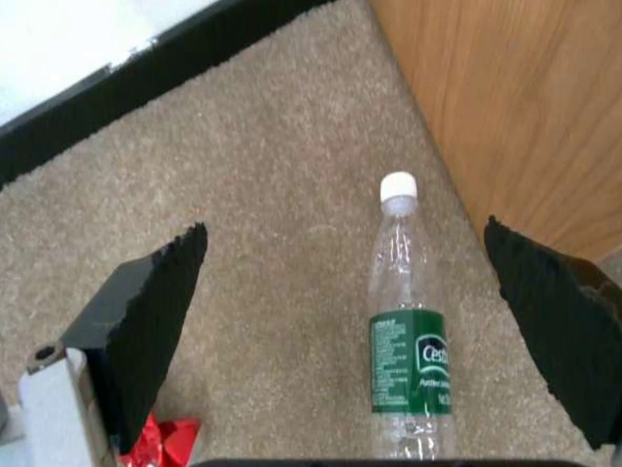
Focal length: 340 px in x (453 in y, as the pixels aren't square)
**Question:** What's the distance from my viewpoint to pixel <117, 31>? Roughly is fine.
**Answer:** 34 centimeters

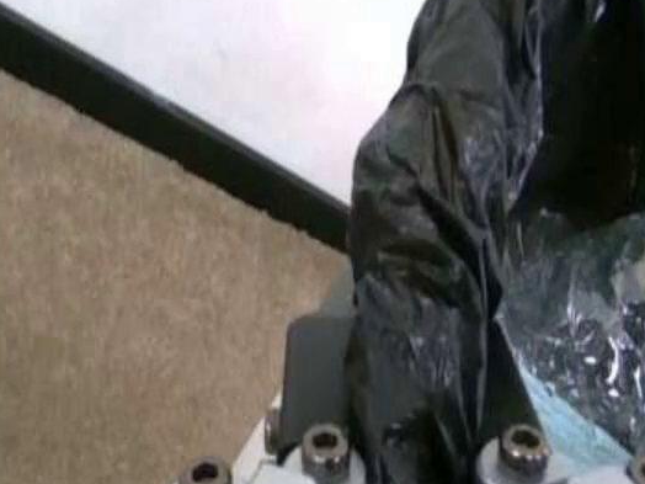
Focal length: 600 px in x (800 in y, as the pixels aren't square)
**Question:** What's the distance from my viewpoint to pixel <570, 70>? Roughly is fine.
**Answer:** 14 centimeters

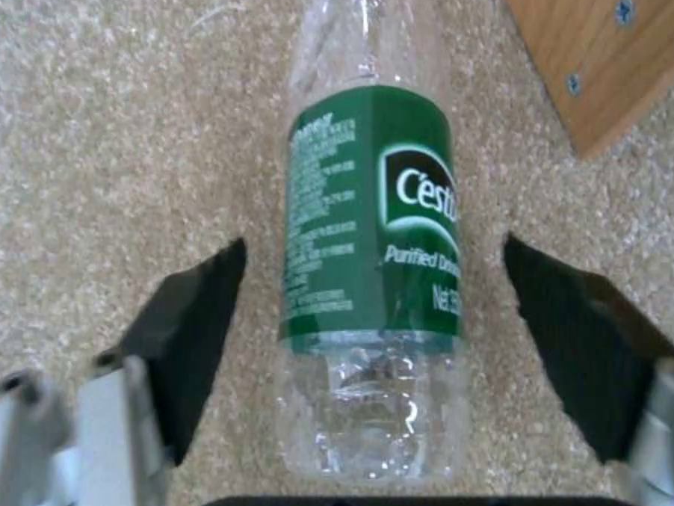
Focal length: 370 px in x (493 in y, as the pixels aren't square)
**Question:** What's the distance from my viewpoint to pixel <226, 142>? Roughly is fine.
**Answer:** 18 centimeters

